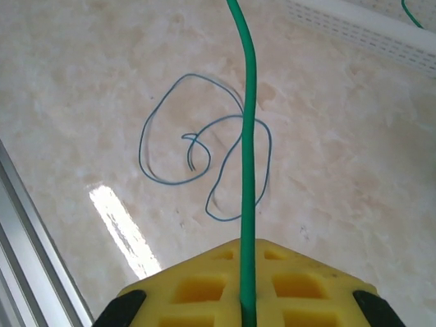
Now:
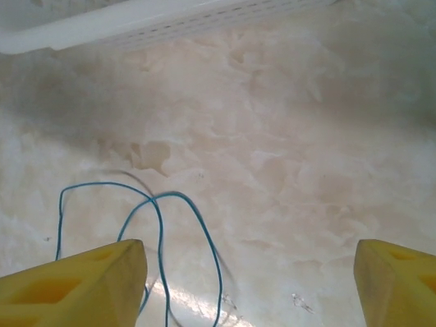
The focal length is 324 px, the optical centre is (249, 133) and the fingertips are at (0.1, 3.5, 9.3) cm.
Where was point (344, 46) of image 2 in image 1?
[422, 106]
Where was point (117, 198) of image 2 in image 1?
[218, 102]
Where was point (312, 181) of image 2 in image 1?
[355, 169]
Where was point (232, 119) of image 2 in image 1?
[327, 103]
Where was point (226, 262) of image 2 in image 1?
[270, 183]
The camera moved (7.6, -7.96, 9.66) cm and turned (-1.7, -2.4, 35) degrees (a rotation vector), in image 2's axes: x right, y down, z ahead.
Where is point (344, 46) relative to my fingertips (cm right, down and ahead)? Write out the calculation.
In image 1: (422, 106)
Lens distortion: small
Without the rotation = (422, 106) rotated by (1.7, 2.4, -35) degrees = (389, -5)
Disparity in y = -5 - 46 = -51 px
Pixels from centre = -5 - 133 = -138 px
Depth = (focal length * move down - pixels from centre * move ahead) / disparity = (324 * (-7.96) - (-138) * 9.66) / (-51) = (-2579.04 - (-1333.08)) / (-51) = -1245.96 / (-51) = 24.4 cm
Right of the camera = (x - centre x) * depth / focal length = (344 - 249) * 24.4 / 324 = 7.2 cm
Down from the camera = (y - centre y) * depth / focal length = (46 - 133) * 24.4 / 324 = -6.6 cm
From the fingertips = (right, down, depth) - fingertips = (7.2, -6.6, 24.4) - (0.1, 3.5, 9.3) = (7.1, -10.1, 15.1) cm
Between the fingers? no
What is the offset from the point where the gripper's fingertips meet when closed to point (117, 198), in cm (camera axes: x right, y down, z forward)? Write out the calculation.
In image 1: (218, 102)
Lens distortion: small
Without the rotation = (218, 102) rotated by (1.7, 2.4, -35) degrees = (216, 112)
Disparity in x = 216 - 117 = 99 px
Pixels from centre = 216 - 249 = -33 px
Depth = (focal length * move right - pixels from centre * move ahead) / disparity = (324 * 7.6 - (-33) * 9.66) / 99 = (2462.4 - (-318.78)) / 99 = 2781.18 / 99 = 28.1 cm
Right of the camera = (x - centre x) * depth / focal length = (117 - 249) * 28.1 / 324 = -11.4 cm
Down from the camera = (y - centre y) * depth / focal length = (198 - 133) * 28.1 / 324 = 5.6 cm
From the fingertips = (right, down, depth) - fingertips = (-11.4, 5.6, 28.1) - (0.1, 3.5, 9.3) = (-11.5, 2.1, 18.8) cm
Between the fingers? no
